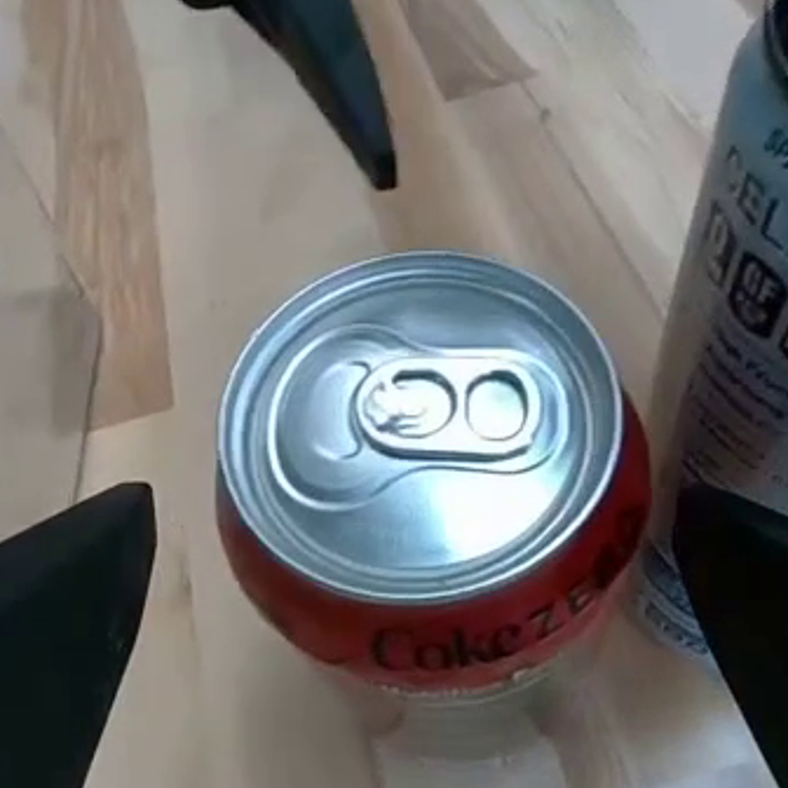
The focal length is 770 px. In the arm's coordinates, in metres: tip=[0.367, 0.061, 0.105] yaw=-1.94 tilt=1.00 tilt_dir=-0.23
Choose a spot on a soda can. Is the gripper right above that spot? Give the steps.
Soda can: at (435, 470)
Going straight down, the gripper lands at: (417, 519)
Gap right in the picture ≈ 0.004 m
Gap up in the picture ≈ 0.000 m
Picture right, in the arm's axes = (cos(yaw), sin(yaw)) = (cos(-1.94), sin(-1.94)) = (-0.361, -0.933)
Picture up, in the arm's axes = (-sin(yaw), cos(yaw)) = (0.933, -0.361)
Move = gap right × picture right + gap up × picture up = 0.004 × (-0.361, -0.933) + 0.000 × (0.933, -0.361) = (-0.001, -0.004) m
Goal = tip + move = (0.367, 0.061) + (-0.001, -0.004) = (0.366, 0.057) m
Distance to move = √((-0.001)² + (-0.004)²) = 0.004 m
Lined up (within 0.02 m)? 0.004 < 0.02, so yes
